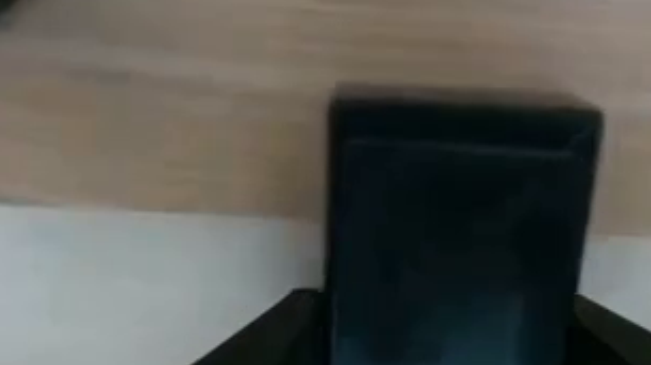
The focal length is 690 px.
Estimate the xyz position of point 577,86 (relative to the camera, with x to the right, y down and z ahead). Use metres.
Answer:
(0.036, -0.014, 0.097)

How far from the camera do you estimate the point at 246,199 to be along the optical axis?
0.340 ft

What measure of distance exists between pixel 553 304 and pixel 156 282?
0.194ft

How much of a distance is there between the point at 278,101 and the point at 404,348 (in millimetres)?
39

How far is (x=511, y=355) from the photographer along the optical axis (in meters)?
0.093

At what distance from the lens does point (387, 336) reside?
9.4 centimetres

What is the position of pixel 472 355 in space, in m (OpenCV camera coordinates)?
(0.020, 0.024, 0.093)

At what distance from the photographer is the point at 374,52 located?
0.097 meters

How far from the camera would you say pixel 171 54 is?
98mm

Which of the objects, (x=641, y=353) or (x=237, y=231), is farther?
(x=237, y=231)

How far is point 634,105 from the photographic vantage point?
0.098 metres

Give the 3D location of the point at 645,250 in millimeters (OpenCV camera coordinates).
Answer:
(50, 11, 104)

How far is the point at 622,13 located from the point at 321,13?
42mm

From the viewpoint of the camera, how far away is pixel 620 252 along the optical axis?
0.343ft

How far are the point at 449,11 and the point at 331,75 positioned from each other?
18 millimetres

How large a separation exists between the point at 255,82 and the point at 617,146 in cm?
5.4

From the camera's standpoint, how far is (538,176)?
0.282 feet

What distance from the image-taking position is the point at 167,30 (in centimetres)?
9.7

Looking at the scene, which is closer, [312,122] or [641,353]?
[641,353]

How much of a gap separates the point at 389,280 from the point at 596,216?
0.035 m
